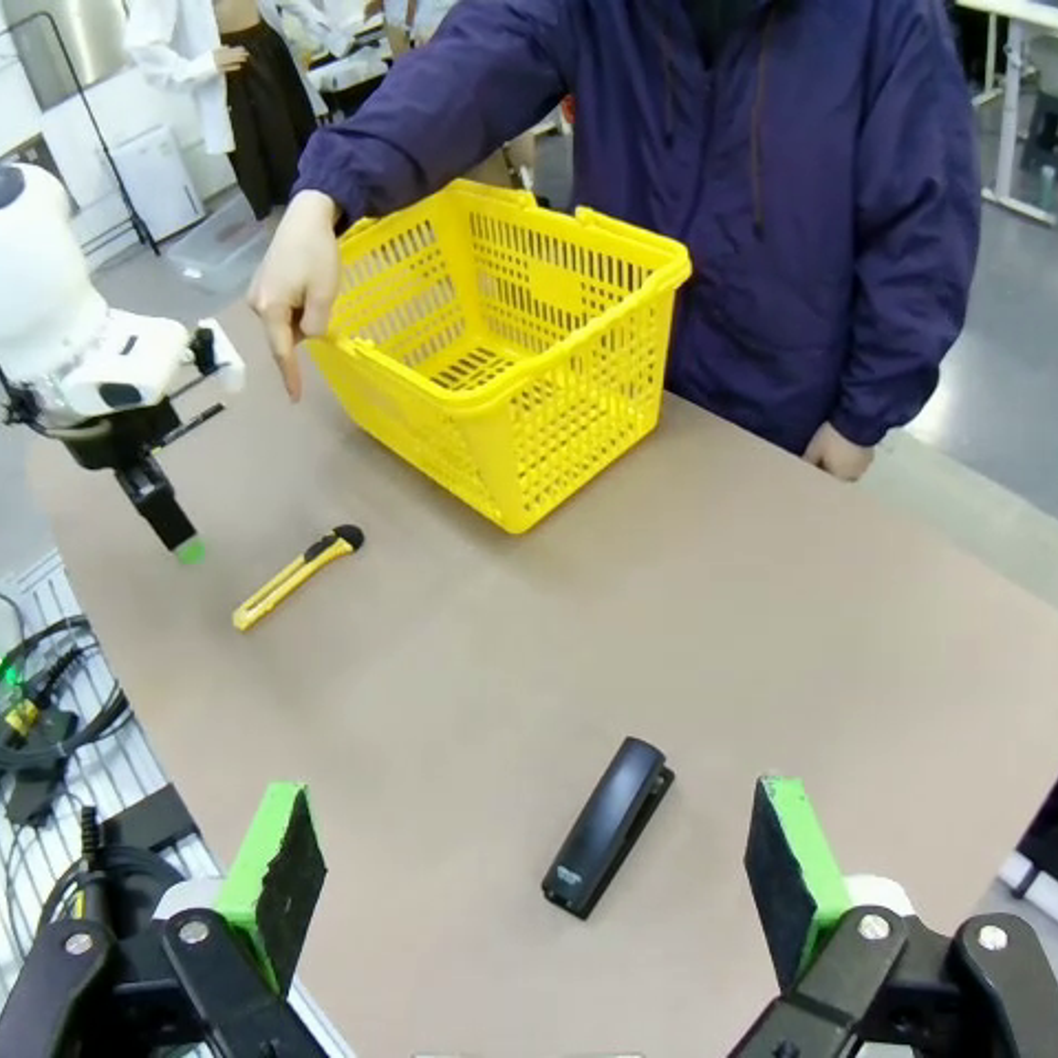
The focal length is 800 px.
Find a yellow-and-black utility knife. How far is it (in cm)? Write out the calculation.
Location: (298, 578)
Edges: (233, 621), (359, 529)
Size in pixels = √((359 - 233)² + (621 - 529)²) = 156 px
True size ≈ 14.5 cm
Depth = focal length × true size / size in pixels = 800 × 14.5 / 156 = 74.4 cm
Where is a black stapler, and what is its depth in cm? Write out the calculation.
Location: (611, 823)
Edges: (559, 908), (656, 747)
Size in pixels = √((656 - 559)² + (908 - 747)²) = 188 px
True size ≈ 11.8 cm
Depth = focal length × true size / size in pixels = 800 × 11.8 / 188 = 50.2 cm
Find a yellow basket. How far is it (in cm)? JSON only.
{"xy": [488, 331], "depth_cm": 90.0}
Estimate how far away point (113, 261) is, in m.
3.774
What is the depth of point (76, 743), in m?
0.785
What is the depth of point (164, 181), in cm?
363.3
